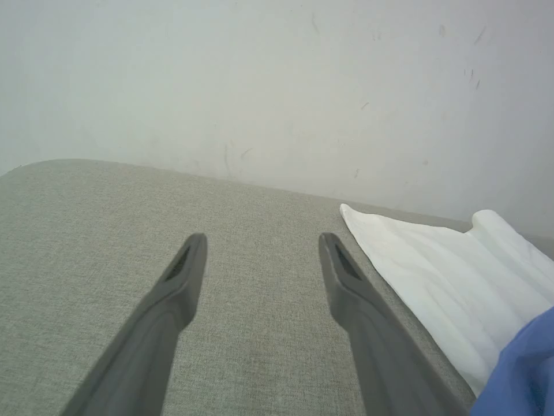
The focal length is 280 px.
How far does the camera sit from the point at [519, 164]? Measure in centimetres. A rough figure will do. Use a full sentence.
The distance between the lens and the point at [519, 164] is 54 cm.

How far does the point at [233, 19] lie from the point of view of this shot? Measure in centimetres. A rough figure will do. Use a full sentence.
The camera sees the point at [233, 19] at a depth of 42 cm.

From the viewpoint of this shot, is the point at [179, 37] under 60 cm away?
yes

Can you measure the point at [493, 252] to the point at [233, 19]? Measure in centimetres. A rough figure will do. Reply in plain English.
Straight-line distance, the point at [493, 252] to the point at [233, 19]: 48 cm.

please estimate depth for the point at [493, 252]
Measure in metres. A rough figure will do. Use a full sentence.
The camera sees the point at [493, 252] at a depth of 0.33 m.

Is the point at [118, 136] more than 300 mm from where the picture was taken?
yes

